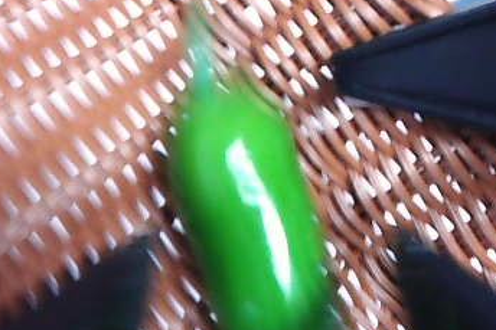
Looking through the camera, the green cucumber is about 0.141 metres away.
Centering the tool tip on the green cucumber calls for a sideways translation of 0.005 metres to the left.
